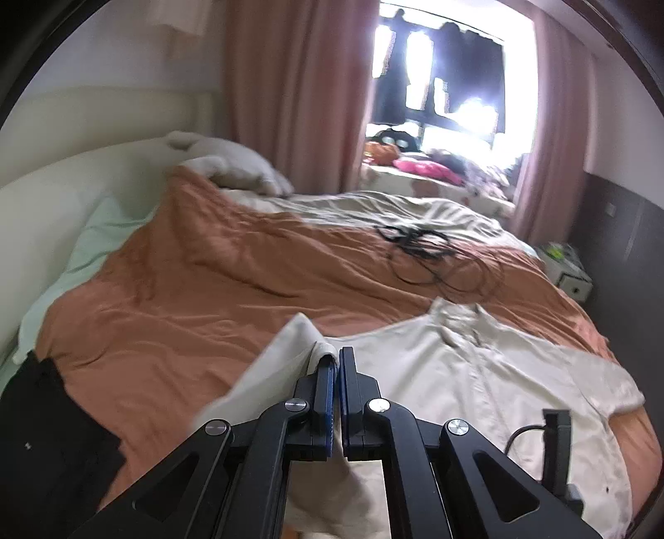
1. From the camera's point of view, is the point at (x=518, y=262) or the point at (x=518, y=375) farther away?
point at (x=518, y=262)
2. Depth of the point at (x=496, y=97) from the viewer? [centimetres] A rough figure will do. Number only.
121
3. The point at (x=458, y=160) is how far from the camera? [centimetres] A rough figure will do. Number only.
144
